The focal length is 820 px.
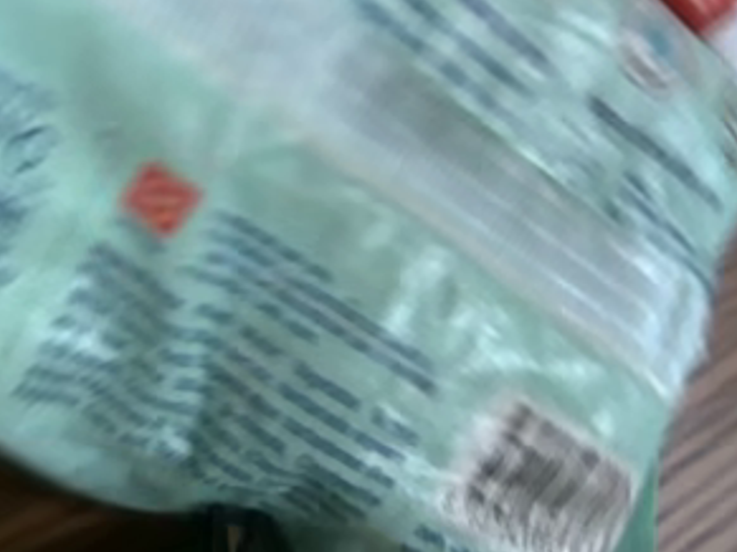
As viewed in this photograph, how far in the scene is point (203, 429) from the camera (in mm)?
86

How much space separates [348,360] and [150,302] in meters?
0.021

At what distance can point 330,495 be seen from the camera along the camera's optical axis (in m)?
0.089

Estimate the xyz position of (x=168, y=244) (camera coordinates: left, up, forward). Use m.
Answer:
(0.020, 0.003, 0.081)

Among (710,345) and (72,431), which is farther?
(710,345)

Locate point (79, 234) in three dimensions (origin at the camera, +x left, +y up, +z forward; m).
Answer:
(0.028, 0.004, 0.077)

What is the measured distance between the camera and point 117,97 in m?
0.077

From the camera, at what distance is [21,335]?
0.075 meters

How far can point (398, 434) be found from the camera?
8.9 cm

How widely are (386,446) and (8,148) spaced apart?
49 mm

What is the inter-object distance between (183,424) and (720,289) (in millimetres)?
90

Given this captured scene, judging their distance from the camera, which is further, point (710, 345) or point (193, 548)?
point (710, 345)

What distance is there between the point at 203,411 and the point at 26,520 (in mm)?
24

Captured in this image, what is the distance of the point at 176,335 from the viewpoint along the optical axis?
0.083 metres

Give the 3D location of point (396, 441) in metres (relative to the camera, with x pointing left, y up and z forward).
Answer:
(-0.002, -0.017, 0.089)

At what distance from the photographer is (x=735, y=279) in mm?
138

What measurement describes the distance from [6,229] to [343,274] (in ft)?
0.113

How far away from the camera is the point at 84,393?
0.260 ft

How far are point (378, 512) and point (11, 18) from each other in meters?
0.063

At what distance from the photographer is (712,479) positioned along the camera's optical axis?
137 mm
